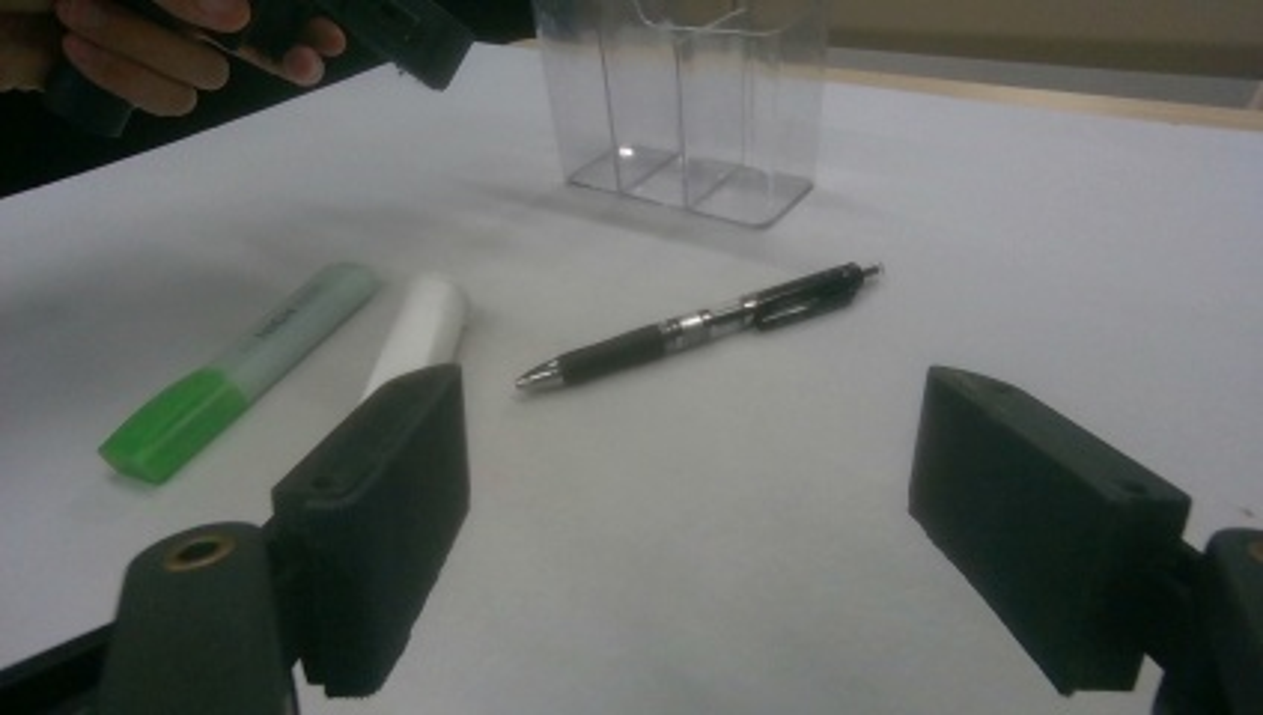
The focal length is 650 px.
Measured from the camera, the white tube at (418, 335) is 22.6 cm away.
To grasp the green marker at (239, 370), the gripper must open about 2.1 cm.
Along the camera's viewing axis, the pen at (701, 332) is 24.0 cm out.
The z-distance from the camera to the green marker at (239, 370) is 23.7 cm.
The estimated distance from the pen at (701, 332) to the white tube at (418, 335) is 10.1 cm.
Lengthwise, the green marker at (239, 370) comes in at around 11.6 cm.
